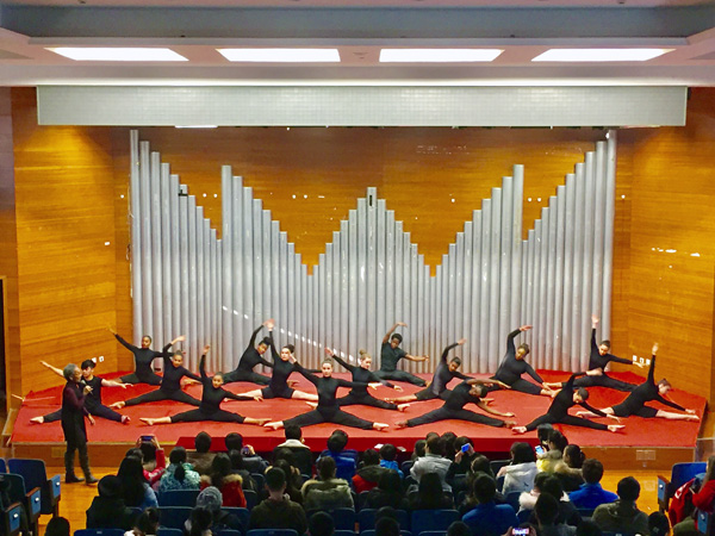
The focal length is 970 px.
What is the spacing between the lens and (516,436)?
33.2 ft

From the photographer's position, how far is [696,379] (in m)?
11.7

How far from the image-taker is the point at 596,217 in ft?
41.2

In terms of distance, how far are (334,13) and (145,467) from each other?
3.92 metres

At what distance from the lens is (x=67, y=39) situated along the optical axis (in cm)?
686

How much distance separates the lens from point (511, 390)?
1187cm

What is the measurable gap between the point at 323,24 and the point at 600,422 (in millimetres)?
5805

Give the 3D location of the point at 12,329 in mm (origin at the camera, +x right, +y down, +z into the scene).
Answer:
(-4103, 730, 11523)

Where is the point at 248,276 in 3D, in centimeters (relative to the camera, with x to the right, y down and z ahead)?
(-143, 12, 1268)

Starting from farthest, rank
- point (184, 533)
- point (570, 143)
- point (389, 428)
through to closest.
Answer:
point (570, 143)
point (389, 428)
point (184, 533)

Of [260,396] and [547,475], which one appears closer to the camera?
[547,475]

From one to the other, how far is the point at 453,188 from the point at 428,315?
169 cm

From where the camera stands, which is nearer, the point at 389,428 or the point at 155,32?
the point at 155,32

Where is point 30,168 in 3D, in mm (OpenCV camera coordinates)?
(-3909, -1189, 11578)

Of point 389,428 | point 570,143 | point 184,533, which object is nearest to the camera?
point 184,533

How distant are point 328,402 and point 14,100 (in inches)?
199

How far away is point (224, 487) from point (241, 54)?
11.1ft

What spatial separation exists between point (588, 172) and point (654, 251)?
52.0 inches

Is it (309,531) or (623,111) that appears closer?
(309,531)

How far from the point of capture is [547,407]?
11148mm

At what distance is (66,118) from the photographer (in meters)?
11.0

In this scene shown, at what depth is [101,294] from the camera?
12.6m

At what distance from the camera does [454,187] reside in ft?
41.5
